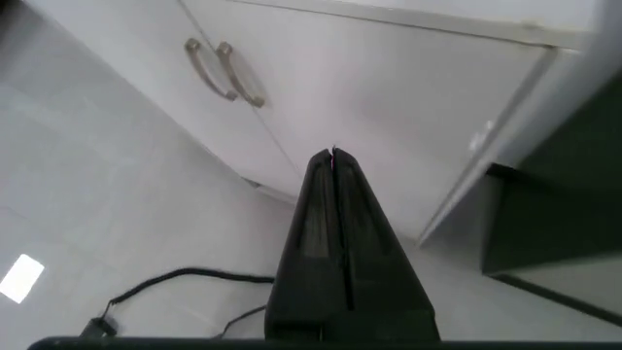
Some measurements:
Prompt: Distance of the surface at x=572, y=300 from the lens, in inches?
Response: Approx. 32.3 in.

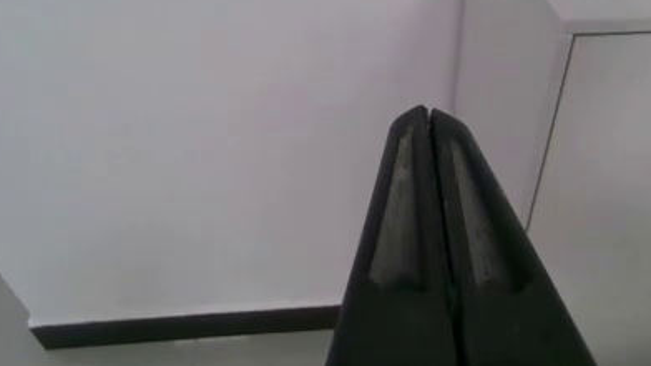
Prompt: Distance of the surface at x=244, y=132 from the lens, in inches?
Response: Approx. 25.5 in.

